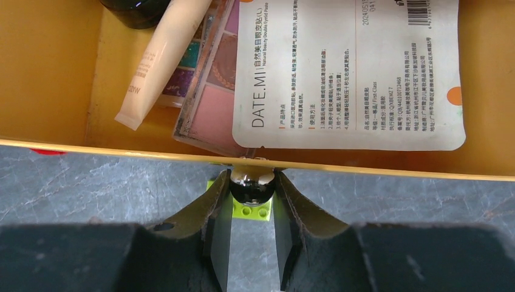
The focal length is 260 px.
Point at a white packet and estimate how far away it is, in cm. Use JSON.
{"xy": [347, 68], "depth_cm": 13.5}
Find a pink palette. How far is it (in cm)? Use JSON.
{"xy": [204, 121], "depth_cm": 14.7}
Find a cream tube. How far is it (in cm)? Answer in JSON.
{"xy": [184, 12], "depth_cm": 14.2}
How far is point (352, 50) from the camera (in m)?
0.135
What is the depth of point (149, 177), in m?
0.264
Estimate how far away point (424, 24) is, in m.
0.130
